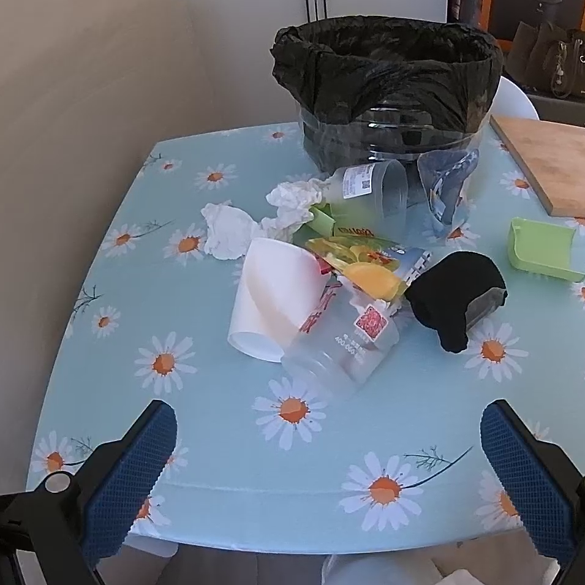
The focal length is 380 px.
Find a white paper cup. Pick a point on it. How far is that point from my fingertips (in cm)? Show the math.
Where the fingertips would meet: at (326, 397), depth: about 13.1 cm
White paper cup: at (269, 292), depth: about 31.2 cm
Ahead = object depth - fingertip depth = 31.2 - 13.1 = 18.1 cm
Right of the fingertips: about -4.7 cm
Down from the fingertips: about -4.0 cm
Straight-line distance = sqrt(ahead^2 + right^2 + down^2) = sqrt(18.1^2 + (-4.7)^2 + (-4.0)^2) = 19.1 cm
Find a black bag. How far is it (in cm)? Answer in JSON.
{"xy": [385, 84], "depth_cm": 29.6}
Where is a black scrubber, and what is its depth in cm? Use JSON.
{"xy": [456, 292], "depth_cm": 29.8}
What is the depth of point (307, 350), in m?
0.27
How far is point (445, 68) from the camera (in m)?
0.28
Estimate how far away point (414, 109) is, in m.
0.32
